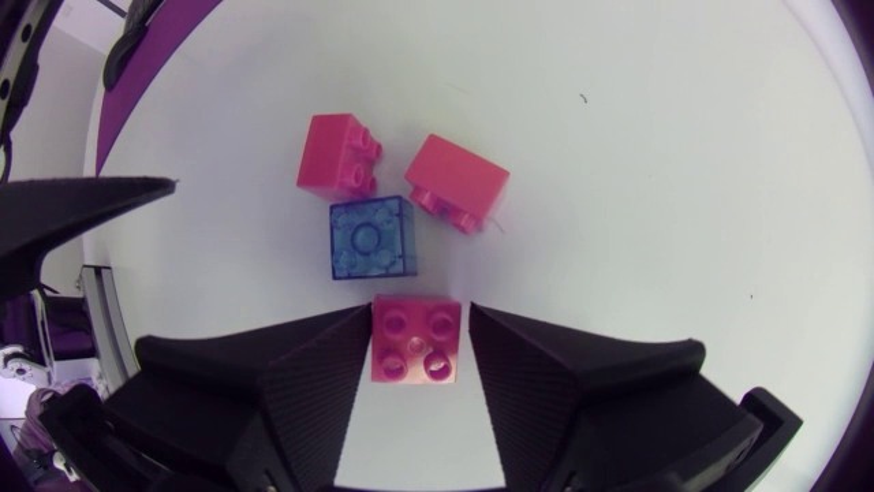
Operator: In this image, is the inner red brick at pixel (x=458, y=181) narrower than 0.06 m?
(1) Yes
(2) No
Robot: 1
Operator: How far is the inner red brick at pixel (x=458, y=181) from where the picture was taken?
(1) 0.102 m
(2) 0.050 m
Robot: 1
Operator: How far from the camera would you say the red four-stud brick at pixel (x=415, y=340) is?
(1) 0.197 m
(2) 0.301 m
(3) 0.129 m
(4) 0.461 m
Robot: 3
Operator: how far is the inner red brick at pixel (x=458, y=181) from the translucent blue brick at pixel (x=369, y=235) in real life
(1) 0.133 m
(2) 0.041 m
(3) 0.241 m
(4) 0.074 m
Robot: 2
